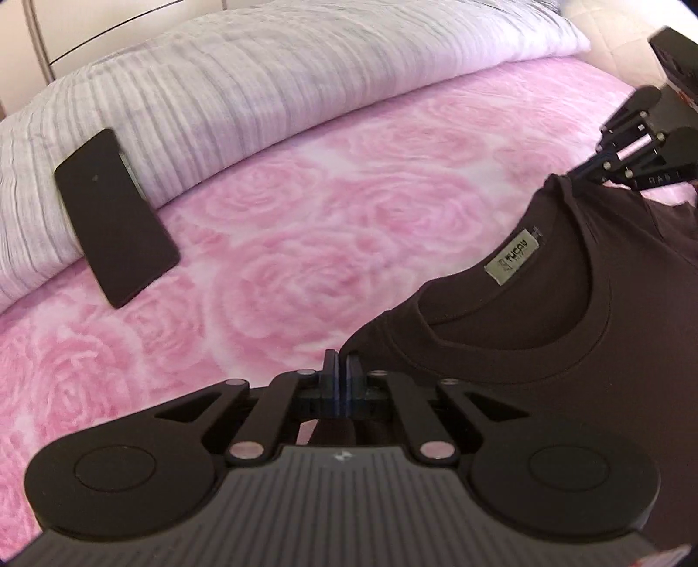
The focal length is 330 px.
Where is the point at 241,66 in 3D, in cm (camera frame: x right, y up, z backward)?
(-10.4, 21.5, -25.7)

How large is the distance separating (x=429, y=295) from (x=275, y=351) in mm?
98

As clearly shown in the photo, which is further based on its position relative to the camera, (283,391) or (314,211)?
(314,211)

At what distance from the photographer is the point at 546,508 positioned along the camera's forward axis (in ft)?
0.131

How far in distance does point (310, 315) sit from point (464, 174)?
0.659 ft

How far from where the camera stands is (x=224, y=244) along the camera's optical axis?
0.241 m

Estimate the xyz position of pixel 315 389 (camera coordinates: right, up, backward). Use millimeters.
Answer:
(-10, -34, -103)

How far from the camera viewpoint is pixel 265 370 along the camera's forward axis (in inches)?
7.03

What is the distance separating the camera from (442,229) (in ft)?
0.794

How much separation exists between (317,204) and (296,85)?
0.144 meters

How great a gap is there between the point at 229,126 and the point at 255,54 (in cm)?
8.7

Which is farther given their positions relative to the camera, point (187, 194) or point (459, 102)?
point (459, 102)

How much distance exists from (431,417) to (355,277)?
5.89 inches

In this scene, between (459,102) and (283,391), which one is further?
(459,102)

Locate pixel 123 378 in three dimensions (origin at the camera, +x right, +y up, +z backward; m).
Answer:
(-0.150, -0.063, -0.174)

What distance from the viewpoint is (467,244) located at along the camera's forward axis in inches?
9.15

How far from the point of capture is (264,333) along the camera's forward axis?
0.193 meters

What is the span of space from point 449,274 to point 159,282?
213 mm

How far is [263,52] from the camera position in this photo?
0.265 meters

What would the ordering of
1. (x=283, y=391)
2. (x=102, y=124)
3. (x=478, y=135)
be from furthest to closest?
1. (x=478, y=135)
2. (x=102, y=124)
3. (x=283, y=391)

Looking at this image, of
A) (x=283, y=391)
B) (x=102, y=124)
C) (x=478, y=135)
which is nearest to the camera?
(x=283, y=391)

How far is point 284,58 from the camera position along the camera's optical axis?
274 millimetres

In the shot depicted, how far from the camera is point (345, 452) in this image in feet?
0.204
